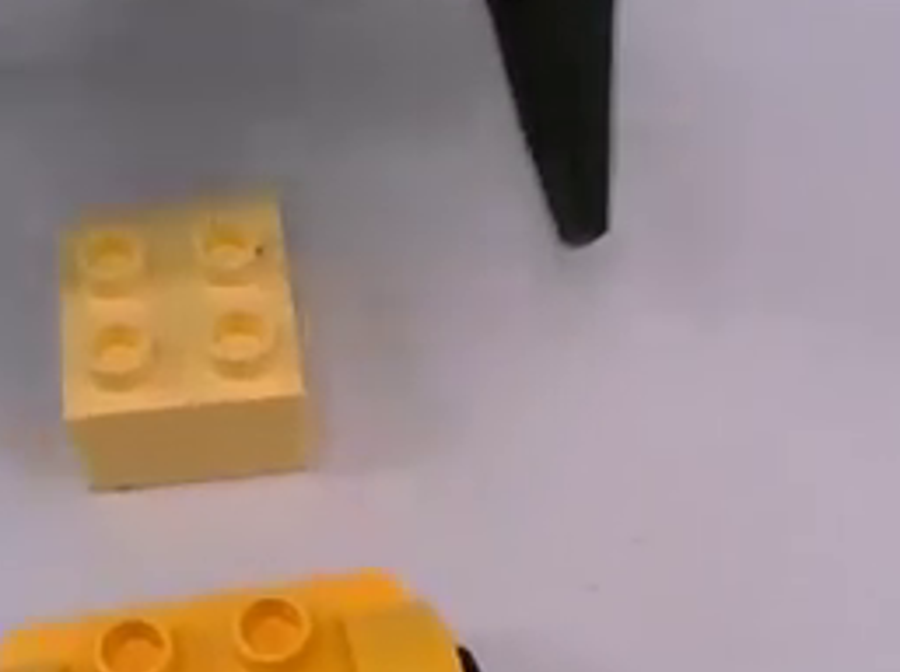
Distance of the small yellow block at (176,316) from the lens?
Approximately 0.191m
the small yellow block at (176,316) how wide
Approximately 0.033m
